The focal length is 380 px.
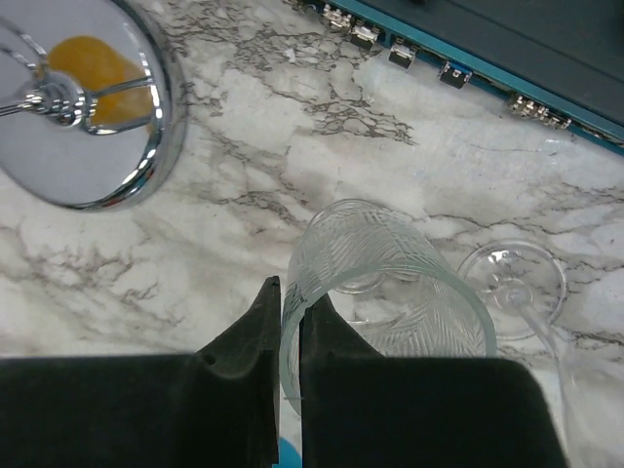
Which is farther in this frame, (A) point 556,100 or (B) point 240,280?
(B) point 240,280

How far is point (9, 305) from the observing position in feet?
1.016

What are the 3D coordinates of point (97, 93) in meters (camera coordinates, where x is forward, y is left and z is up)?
(0.233, 0.134, 0.089)

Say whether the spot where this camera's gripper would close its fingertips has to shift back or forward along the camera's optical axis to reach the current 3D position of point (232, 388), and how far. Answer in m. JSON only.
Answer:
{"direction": "back", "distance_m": 0.098}

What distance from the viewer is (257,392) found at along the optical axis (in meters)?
0.070

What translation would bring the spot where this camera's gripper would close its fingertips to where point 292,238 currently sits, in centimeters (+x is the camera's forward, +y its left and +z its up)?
(11.1, 1.0, 1.8)

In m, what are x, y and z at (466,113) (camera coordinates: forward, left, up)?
(0.224, -0.089, 0.073)

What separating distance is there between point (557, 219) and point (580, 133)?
2.03 inches

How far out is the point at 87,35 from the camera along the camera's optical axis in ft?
0.744

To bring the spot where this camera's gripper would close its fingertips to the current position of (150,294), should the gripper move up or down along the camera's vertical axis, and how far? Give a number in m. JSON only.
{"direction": "down", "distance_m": 0.024}

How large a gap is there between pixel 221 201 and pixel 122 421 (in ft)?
0.778

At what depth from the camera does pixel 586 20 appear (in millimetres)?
167

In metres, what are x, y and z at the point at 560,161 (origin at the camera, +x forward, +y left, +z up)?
(0.223, -0.145, 0.045)

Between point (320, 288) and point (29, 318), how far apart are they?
1.025ft

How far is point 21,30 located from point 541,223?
343 millimetres

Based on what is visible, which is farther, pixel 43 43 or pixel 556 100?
pixel 43 43

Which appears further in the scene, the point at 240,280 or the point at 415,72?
the point at 240,280

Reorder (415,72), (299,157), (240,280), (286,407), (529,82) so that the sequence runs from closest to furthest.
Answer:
(529,82)
(415,72)
(299,157)
(240,280)
(286,407)

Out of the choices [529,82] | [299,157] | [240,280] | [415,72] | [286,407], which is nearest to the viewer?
[529,82]

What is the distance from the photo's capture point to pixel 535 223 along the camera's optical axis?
234 mm

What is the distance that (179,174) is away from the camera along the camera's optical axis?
26.0 centimetres

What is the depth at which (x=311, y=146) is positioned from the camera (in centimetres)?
24.3

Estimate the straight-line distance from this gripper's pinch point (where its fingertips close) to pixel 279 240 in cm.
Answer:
11.5

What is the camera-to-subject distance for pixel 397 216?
0.805ft

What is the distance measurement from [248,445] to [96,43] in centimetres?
25.3

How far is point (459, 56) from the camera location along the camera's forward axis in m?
0.181

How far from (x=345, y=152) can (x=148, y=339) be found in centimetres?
20.8
